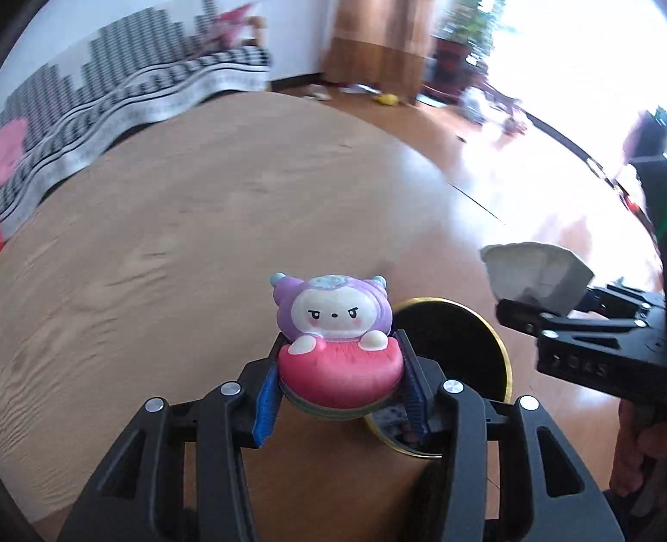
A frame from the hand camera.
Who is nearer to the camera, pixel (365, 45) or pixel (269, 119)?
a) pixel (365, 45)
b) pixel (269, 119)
b)

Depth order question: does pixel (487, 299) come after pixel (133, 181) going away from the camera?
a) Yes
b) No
a)

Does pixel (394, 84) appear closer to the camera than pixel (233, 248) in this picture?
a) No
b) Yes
a)

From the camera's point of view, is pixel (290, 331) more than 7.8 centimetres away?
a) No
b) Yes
b)

